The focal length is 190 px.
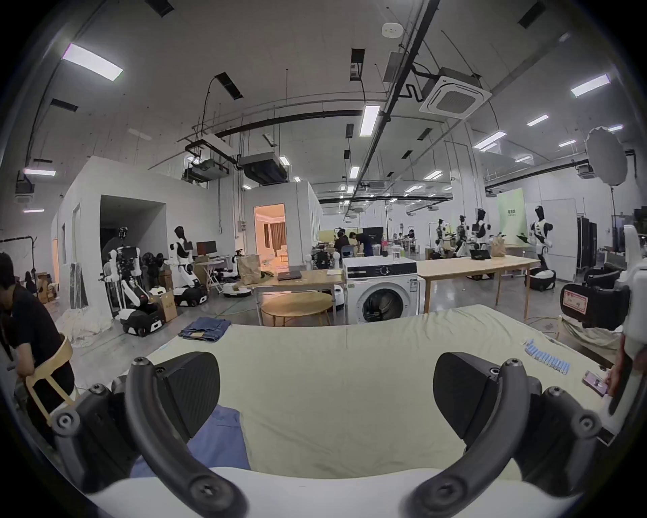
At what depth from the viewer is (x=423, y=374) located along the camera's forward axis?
54.8 cm

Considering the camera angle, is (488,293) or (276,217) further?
(276,217)

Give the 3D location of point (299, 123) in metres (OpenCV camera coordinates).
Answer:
(-0.812, -4.606, 5.406)

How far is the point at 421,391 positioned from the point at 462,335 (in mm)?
444

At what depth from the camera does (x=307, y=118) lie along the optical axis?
331.9 cm

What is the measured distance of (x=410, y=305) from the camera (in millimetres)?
1465

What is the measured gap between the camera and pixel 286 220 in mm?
6319

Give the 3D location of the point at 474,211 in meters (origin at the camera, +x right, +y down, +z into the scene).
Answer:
(5.053, -1.623, 5.019)

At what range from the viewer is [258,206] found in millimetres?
6241

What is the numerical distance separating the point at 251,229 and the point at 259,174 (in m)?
1.98

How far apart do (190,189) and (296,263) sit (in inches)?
164.94

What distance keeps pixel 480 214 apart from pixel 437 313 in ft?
12.71

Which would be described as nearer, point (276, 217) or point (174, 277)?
point (174, 277)

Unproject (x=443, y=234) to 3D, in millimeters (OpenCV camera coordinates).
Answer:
(4164, -886, 5817)

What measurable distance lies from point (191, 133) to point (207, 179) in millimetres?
1740

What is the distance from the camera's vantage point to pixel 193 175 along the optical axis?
453.3 cm

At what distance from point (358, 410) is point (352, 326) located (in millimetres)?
605

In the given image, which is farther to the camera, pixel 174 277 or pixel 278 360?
pixel 174 277

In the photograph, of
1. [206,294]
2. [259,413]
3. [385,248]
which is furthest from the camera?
[206,294]

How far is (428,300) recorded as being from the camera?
4.858ft

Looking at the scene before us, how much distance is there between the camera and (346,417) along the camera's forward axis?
41.9cm

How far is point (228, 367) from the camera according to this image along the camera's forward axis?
649 mm

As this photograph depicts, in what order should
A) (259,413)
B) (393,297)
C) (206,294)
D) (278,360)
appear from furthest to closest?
1. (206,294)
2. (393,297)
3. (278,360)
4. (259,413)
